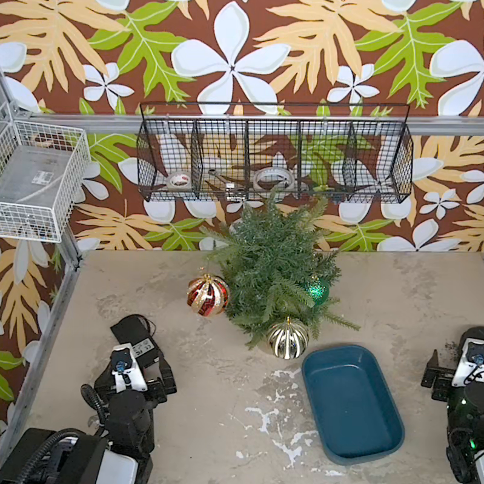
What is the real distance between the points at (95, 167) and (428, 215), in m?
0.854
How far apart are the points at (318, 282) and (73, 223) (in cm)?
73.6
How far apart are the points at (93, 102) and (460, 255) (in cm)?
101.3
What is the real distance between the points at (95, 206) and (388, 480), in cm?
94.5
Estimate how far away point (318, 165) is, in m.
1.009
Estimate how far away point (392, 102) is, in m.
0.931
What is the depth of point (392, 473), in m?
0.865
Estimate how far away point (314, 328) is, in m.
0.863
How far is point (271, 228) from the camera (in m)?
0.794
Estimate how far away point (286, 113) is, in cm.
94.9
